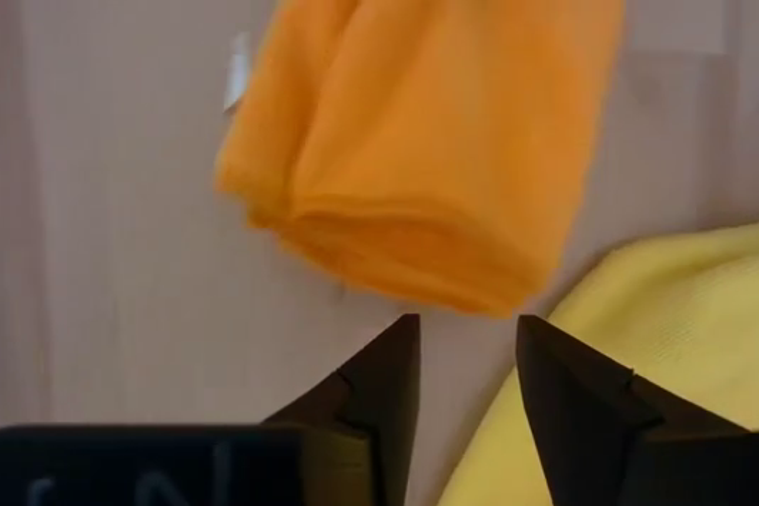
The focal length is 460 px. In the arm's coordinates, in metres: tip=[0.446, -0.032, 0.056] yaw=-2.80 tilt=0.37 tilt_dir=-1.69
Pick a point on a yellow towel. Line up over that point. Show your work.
Yellow towel: at (741, 311)
Going straight down, the gripper lands at: (435, 309)
Error right in the picture ~ 0.105 m
Error up in the picture ~ 0.000 m
Picture right, in the arm's axes = (cos(yaw), sin(yaw)) = (cos(-2.80), sin(-2.80)) = (-0.942, -0.335)
Picture up, in the arm's axes = (-sin(yaw), cos(yaw)) = (0.335, -0.942)
Move = error right * picture right + error up * picture up = 0.105 * (-0.942, -0.335) + 0.000 * (0.335, -0.942) = (-0.099, -0.035) m
Goal = tip + move = (0.446, -0.032) + (-0.099, -0.035) = (0.347, -0.067) m
Length of the move = sqrt((-0.099)**2 + (-0.035)**2) = 0.105 m
Lined up before the move (within 0.02 m)? 0.105 >= 0.02, so no
